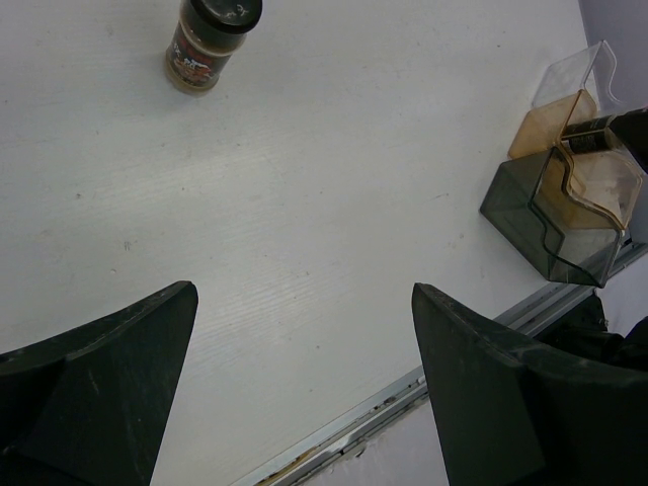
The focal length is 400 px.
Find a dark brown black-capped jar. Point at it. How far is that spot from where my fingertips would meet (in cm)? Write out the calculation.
Where the fingertips would meet: at (302, 291), depth: about 14.9 cm
Dark brown black-capped jar: at (213, 27), depth: about 21.2 cm
Forward = object depth - fingertip depth = 21.2 - 14.9 = 6.3 cm
Right of the fingertips: about -5.0 cm
Down from the fingertips: about -13.4 cm
Straight-line distance = sqrt(forward^2 + right^2 + down^2) = sqrt(6.3^2 + (-5.0)^2 + (-13.4)^2) = 15.6 cm
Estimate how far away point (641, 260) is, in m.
0.610
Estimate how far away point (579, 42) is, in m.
0.545
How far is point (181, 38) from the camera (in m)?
0.241
